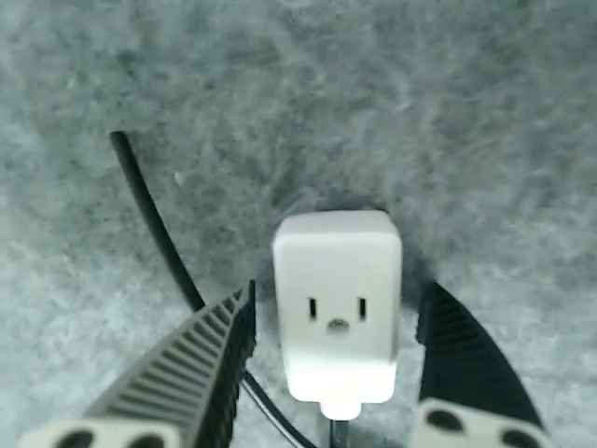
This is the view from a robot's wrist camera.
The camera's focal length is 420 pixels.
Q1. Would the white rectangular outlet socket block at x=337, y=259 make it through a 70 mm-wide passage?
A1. yes

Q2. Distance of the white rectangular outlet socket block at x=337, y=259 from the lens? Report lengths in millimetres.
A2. 114 mm

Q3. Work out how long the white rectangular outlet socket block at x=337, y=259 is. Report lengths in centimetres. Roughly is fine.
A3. 7 cm

